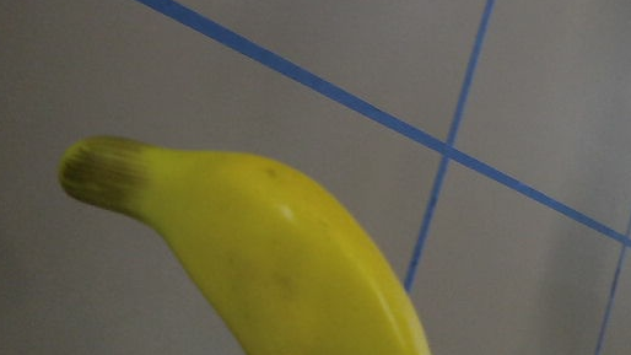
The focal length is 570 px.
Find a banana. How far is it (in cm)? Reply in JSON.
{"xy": [318, 312], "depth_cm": 12.7}
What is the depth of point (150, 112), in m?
0.335
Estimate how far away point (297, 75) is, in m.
0.395
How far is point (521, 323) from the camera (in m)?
0.611
